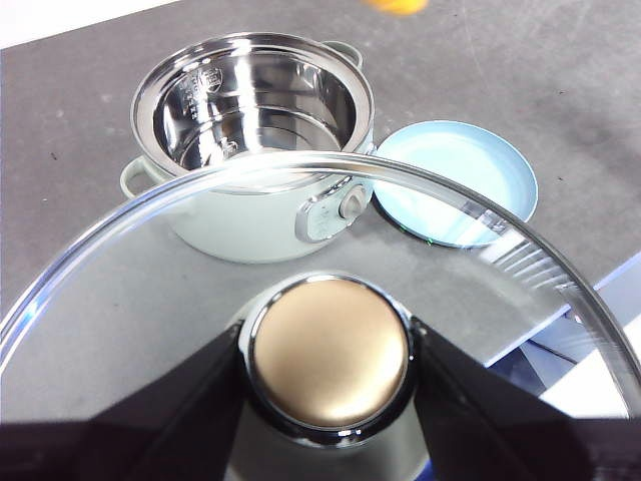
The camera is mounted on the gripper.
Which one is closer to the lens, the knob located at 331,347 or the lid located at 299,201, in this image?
knob

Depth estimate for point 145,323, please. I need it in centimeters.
46.2

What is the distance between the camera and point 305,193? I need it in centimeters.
40.4

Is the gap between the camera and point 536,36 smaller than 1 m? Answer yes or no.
yes

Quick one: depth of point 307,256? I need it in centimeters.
51.2

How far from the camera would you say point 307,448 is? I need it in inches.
4.0

